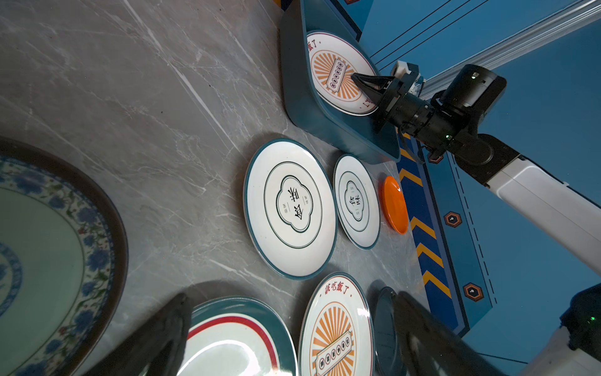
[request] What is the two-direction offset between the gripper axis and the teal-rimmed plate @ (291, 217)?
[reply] Right by 0.1 centimetres, then down by 8.5 centimetres
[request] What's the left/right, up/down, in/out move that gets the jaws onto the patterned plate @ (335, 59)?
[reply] Right by 8.6 centimetres, then up by 10.8 centimetres, then forward by 39.6 centimetres
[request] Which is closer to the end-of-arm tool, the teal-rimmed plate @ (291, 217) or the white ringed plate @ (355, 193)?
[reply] The teal-rimmed plate
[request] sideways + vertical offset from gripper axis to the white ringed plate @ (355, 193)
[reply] Right by 14.0 centimetres, then down by 13.1 centimetres
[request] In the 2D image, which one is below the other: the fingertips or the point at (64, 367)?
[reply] The point at (64, 367)
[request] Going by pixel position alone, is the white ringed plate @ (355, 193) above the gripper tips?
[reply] Yes
